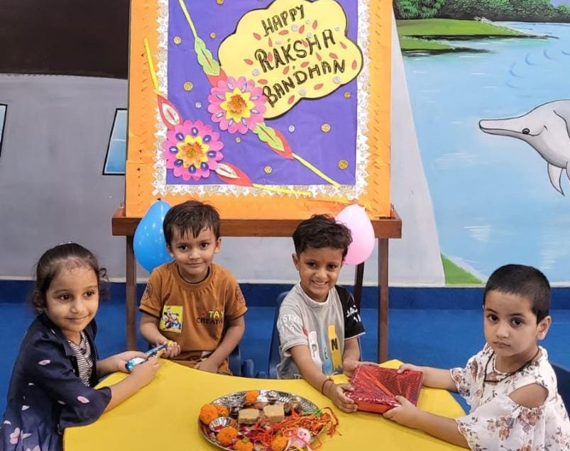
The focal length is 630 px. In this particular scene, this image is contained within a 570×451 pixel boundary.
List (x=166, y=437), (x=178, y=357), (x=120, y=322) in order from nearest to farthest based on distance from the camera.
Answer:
(x=166, y=437) → (x=178, y=357) → (x=120, y=322)

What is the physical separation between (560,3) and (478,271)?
1.56m

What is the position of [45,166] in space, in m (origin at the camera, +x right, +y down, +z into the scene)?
(-1.36, -0.33, 3.61)

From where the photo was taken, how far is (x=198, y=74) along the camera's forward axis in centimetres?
241

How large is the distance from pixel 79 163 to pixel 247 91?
5.12ft

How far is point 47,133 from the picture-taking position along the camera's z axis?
11.7 feet

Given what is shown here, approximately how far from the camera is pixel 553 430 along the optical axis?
4.36 ft

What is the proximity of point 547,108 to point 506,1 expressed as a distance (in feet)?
2.08

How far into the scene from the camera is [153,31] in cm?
240

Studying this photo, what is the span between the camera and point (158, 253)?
2.27 m

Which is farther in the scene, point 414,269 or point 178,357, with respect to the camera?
point 414,269

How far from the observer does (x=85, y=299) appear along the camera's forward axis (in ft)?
4.96

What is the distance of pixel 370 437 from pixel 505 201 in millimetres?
2630

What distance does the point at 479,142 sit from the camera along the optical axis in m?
3.57

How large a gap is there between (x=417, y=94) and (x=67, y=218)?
2.11 metres

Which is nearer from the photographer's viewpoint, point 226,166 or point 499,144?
point 226,166

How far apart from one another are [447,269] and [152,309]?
7.03ft

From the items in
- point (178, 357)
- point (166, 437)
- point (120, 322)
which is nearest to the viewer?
point (166, 437)

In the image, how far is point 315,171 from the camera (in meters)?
2.42

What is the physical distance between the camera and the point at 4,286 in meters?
3.73

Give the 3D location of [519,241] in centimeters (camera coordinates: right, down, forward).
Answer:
(136, 9, 370)

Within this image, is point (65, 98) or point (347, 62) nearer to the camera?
point (347, 62)

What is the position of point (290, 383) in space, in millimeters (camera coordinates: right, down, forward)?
(14, 395, 1579)
